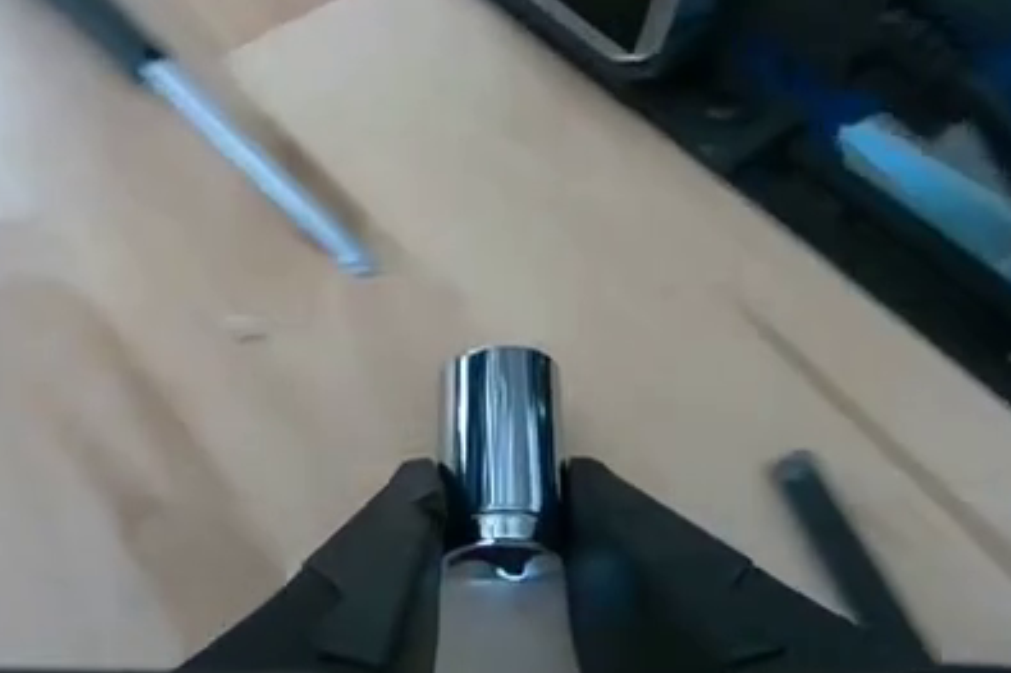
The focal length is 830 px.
- the short silver cylinder span (inches): 0.9
- true width of the short silver cylinder (inches): 0.5
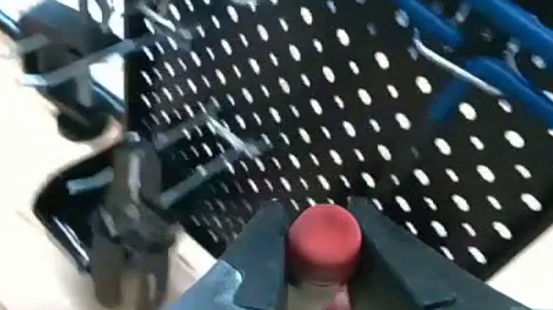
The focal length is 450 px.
- true width of the red cap @ (324, 232) (inches): 0.5
